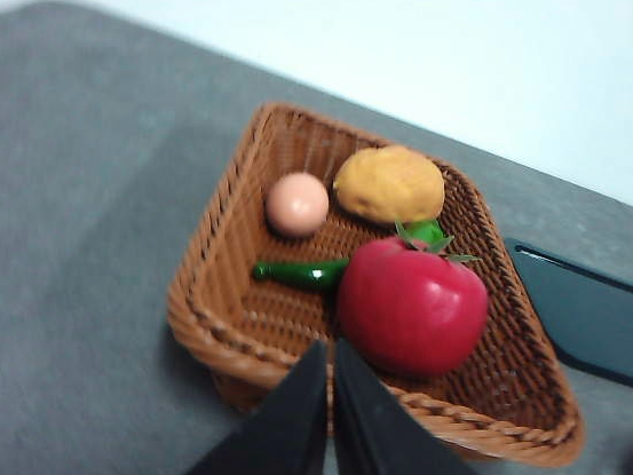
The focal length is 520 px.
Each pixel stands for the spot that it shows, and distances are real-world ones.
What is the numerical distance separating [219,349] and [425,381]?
0.497ft

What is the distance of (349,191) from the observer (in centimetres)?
39.0

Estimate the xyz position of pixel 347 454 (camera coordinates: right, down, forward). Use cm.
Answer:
(0.6, 4.2, 10.1)

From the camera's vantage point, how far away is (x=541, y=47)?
68.0cm

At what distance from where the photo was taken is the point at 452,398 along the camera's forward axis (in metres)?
0.297

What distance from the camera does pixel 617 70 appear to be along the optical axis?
2.286ft

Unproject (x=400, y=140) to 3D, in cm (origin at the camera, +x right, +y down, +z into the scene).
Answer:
(10.8, -12.5, 66.5)

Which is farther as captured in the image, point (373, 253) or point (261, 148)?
point (261, 148)

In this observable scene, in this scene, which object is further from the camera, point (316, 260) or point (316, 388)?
point (316, 260)

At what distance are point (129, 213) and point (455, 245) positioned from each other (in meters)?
0.233

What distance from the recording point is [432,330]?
0.247m

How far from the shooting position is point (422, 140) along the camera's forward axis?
2.292 ft

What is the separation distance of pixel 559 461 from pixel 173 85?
0.474 metres

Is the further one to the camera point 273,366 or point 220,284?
point 220,284

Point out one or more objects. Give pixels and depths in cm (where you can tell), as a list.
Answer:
- brown wicker basket [231,322]
- small pale pink fruit [297,203]: 34.2 cm
- green pepper [300,272]: 31.2 cm
- tomato [413,305]: 24.8 cm
- orange-yellow fruit [390,184]: 38.2 cm

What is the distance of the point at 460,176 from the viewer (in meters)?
0.444

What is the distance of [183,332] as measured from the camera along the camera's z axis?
0.199 meters

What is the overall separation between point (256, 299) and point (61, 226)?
0.121 metres
